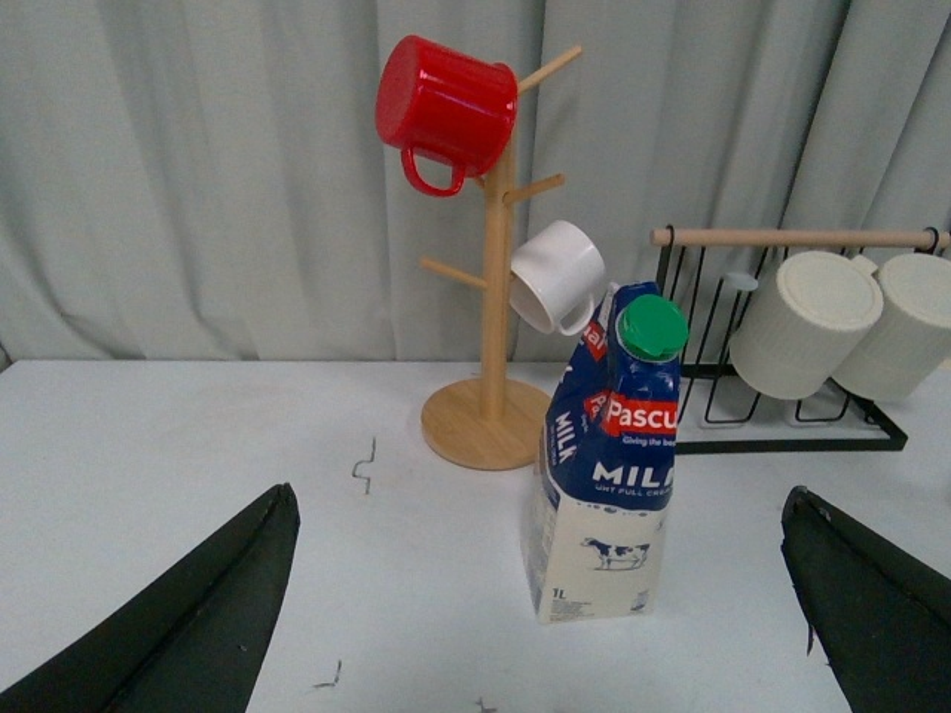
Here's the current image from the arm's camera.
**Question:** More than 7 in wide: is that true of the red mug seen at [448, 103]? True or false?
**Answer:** false

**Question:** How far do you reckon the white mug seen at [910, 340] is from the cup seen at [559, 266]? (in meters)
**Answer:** approximately 0.263 m

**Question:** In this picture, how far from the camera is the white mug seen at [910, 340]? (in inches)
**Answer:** approximately 17.0 in

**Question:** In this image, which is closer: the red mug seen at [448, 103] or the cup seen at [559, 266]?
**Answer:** the red mug

